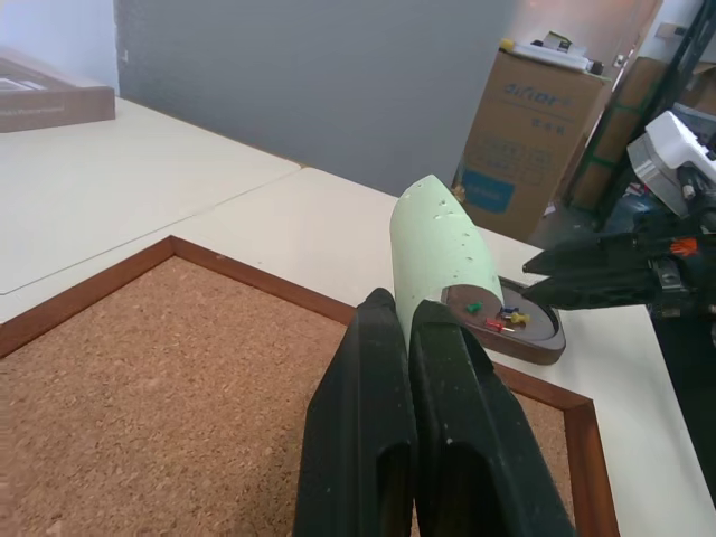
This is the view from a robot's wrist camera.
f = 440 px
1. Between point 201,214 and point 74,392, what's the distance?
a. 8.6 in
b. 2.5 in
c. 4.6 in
a. 8.6 in
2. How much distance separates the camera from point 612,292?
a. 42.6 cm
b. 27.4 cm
b. 27.4 cm
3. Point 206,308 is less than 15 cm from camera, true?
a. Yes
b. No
b. No
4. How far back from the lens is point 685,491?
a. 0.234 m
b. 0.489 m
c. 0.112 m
a. 0.234 m
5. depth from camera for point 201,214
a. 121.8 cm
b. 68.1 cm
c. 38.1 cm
c. 38.1 cm
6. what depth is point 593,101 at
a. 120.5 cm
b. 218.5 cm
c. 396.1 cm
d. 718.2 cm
a. 120.5 cm
